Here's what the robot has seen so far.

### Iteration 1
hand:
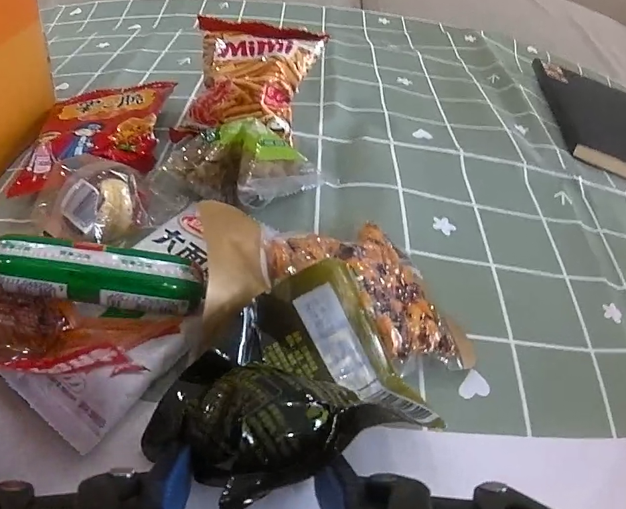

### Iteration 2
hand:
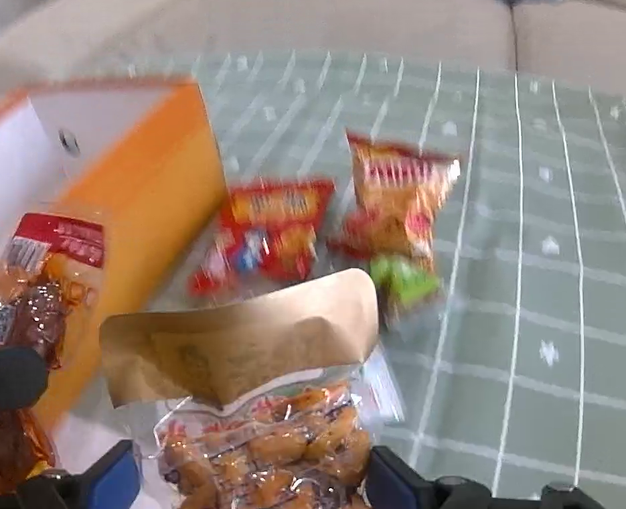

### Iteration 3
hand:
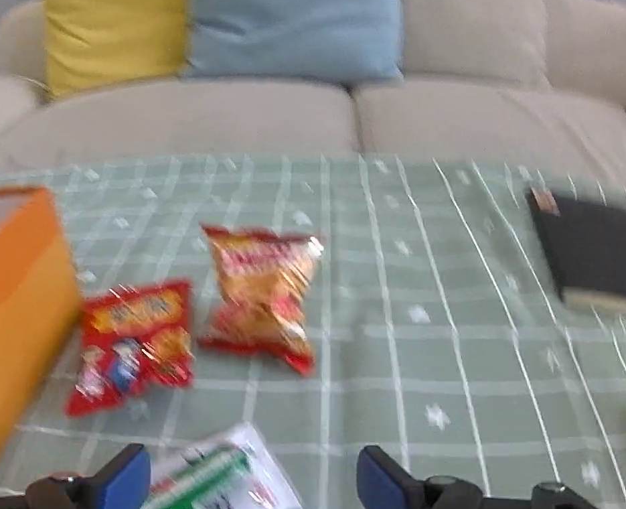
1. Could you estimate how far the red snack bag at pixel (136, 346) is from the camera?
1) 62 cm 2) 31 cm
2
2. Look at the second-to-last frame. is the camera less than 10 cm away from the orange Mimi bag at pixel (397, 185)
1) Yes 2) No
2
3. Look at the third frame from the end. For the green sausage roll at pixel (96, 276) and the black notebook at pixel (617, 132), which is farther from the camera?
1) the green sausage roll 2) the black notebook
2
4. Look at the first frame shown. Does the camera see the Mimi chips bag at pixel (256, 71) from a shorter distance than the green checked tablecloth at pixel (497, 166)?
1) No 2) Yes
2
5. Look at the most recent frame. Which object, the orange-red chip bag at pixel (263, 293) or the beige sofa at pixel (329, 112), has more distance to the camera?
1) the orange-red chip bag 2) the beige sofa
2
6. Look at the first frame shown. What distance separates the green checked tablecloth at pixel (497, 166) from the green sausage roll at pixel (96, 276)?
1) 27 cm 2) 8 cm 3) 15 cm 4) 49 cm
1
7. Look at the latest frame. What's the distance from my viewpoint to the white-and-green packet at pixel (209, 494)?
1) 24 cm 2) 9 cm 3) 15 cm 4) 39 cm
1
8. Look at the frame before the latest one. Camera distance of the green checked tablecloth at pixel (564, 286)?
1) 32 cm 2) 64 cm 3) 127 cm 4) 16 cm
1
